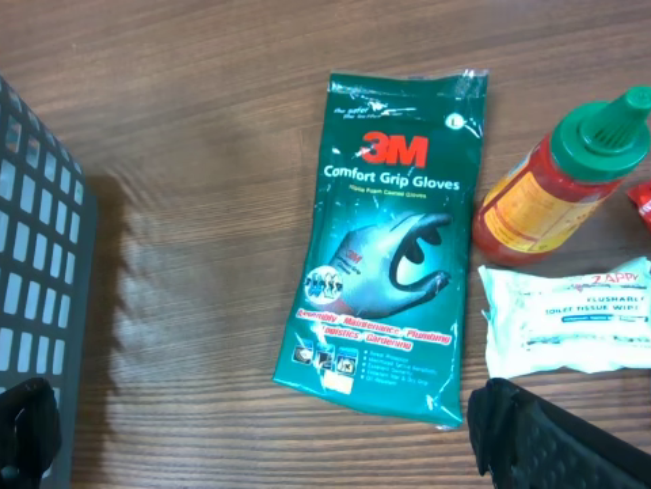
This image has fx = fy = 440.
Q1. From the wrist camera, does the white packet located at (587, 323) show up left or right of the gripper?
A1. right

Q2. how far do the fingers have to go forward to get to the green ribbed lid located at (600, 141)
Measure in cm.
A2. roughly 14 centimeters

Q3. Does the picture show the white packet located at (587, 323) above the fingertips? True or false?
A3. true

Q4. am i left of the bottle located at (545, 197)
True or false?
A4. true

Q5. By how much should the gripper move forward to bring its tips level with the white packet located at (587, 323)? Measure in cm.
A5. roughly 17 centimeters

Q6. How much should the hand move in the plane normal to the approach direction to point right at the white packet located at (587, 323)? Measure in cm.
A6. right 21 centimeters; down 11 centimeters

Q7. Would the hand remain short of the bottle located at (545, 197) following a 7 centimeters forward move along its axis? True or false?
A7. true

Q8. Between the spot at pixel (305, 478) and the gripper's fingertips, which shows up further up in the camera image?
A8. the gripper's fingertips

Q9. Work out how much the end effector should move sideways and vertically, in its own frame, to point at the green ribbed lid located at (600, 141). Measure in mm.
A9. right 160 millimeters; up 24 millimeters

